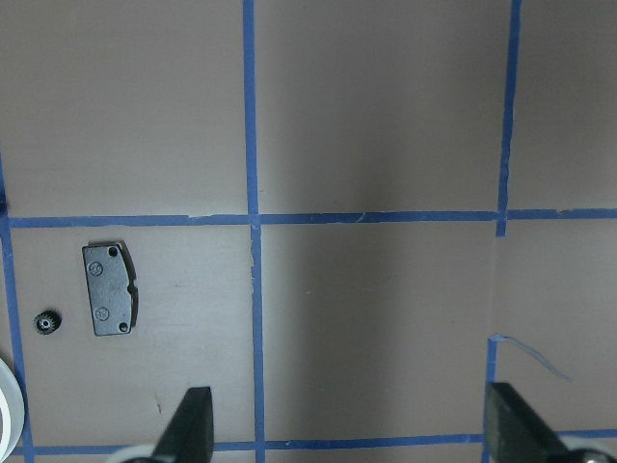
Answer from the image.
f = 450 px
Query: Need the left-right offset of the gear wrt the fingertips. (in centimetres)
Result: Left: 26.8 cm.
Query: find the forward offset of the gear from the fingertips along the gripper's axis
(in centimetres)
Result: 26.4 cm.
